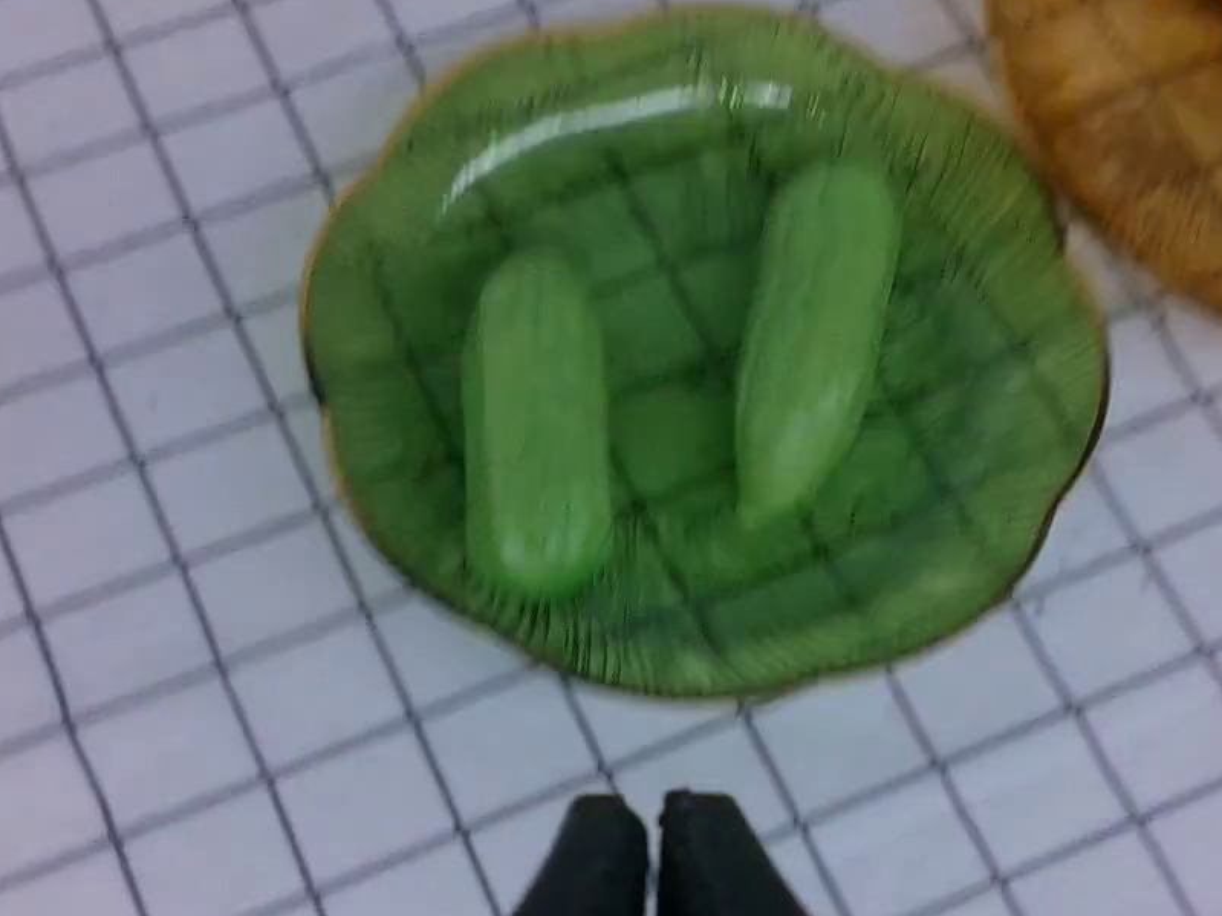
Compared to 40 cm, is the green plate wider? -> No.
